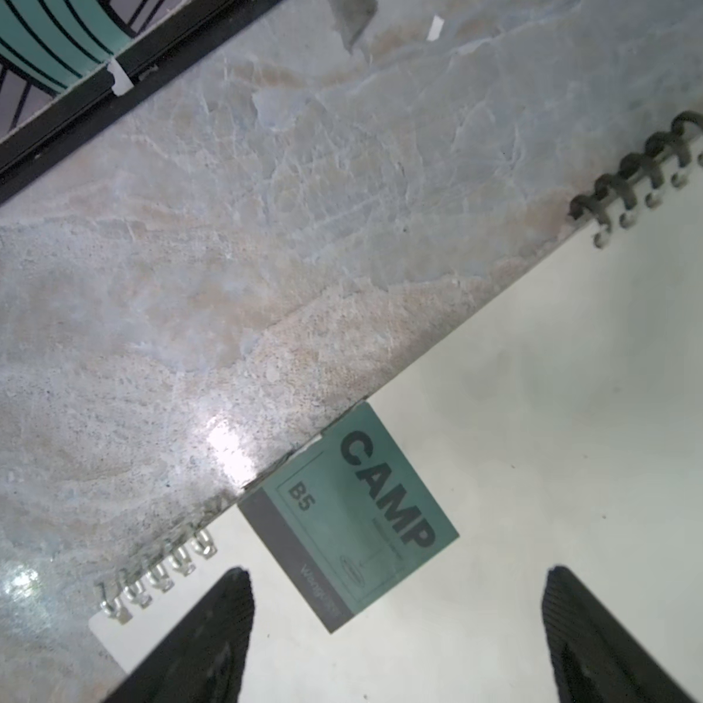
Lateral offset direction of the green label relative to the TCP: left or right? Answer: left
I'd like the distance from the camera to the green label. Give it in cm. Round it. Leave out the unit. Answer: 15
